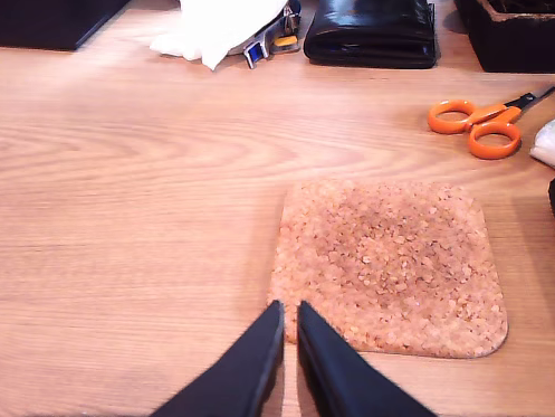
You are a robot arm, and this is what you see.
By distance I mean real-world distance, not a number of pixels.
Q: The spot at pixel (132, 343) and the spot at pixel (407, 286): distance?
A: 12.0 centimetres
Q: Tell me how far into the scene the spot at pixel (484, 128) sits, measured from the camera.
A: 29.8 centimetres
Q: Say which is more distant from the camera: the spot at pixel (407, 286) or the spot at pixel (344, 100).
A: the spot at pixel (344, 100)
Q: Of the spot at pixel (86, 189) and the spot at pixel (158, 89), is the latter farther from the camera? Write 1 for yes and 0 for no.
A: 1
